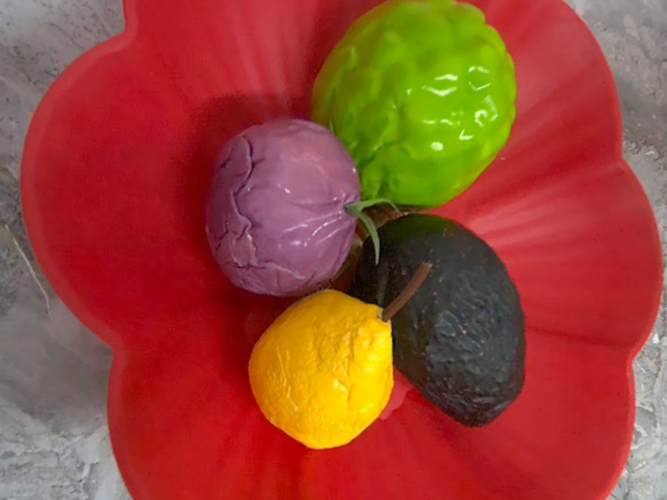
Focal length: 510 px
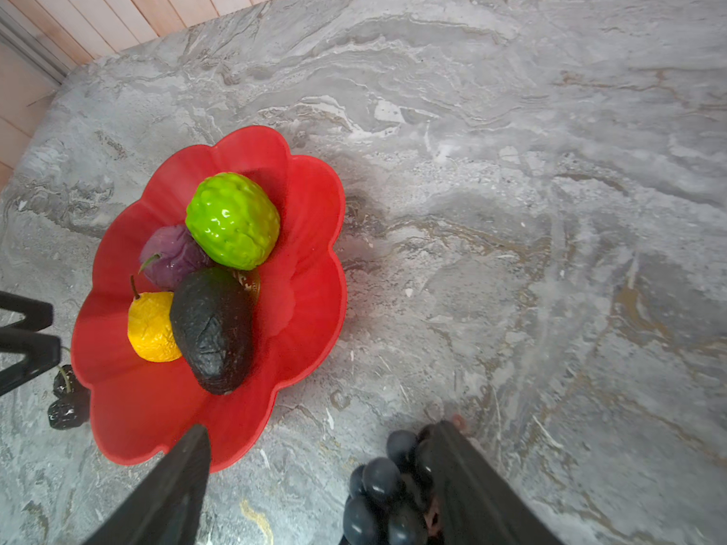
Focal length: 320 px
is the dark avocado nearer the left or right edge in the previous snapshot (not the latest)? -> right
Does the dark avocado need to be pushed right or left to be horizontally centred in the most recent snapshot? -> right
